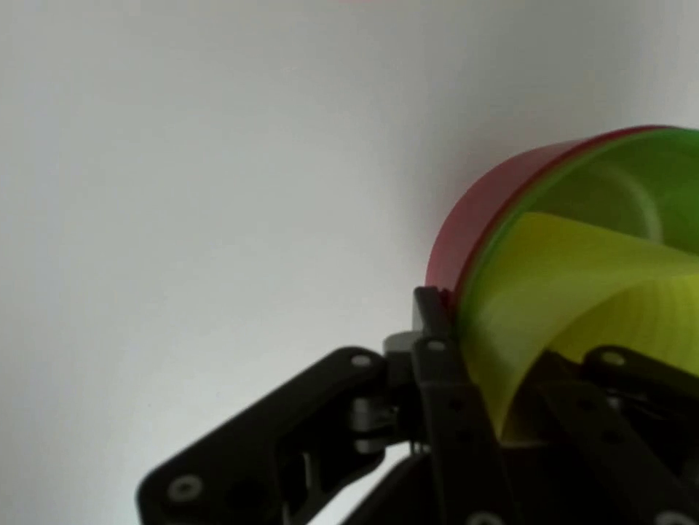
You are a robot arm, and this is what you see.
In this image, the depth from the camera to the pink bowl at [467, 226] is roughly seventeen centimetres.
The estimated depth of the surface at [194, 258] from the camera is twenty-one centimetres.
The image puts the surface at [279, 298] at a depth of twenty-three centimetres.
